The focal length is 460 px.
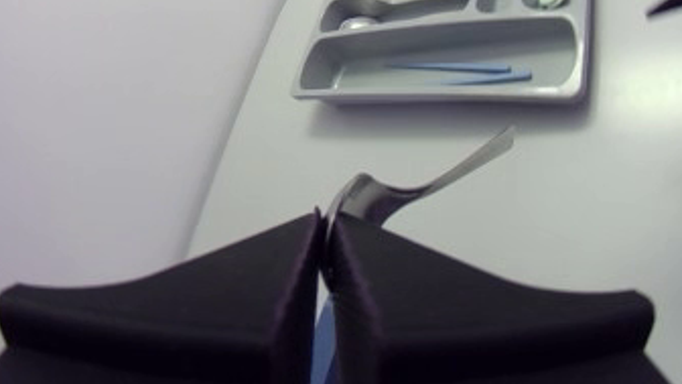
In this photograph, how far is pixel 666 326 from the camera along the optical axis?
265 mm

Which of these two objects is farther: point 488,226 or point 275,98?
point 275,98

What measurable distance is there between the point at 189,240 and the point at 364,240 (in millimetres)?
723

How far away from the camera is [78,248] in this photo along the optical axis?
0.619 m

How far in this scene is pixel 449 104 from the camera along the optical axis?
46.8 centimetres

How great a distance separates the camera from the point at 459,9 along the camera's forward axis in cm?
49.1

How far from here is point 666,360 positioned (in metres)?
0.256

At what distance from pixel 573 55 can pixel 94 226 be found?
2.202 ft

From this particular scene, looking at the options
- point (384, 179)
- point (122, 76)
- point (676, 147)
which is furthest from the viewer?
point (122, 76)

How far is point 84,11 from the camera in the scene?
22.38 inches

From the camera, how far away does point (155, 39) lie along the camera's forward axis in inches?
25.94

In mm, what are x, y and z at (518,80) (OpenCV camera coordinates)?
(174, -103, 414)

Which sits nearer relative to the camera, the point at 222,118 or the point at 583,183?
the point at 583,183

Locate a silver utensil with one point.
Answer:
[374,196]

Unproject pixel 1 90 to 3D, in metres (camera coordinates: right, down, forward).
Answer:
(-0.475, -0.118, 0.504)

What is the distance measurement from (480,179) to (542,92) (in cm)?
10.2

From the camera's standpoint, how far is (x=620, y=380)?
0.136ft

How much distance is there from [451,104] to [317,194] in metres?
0.198
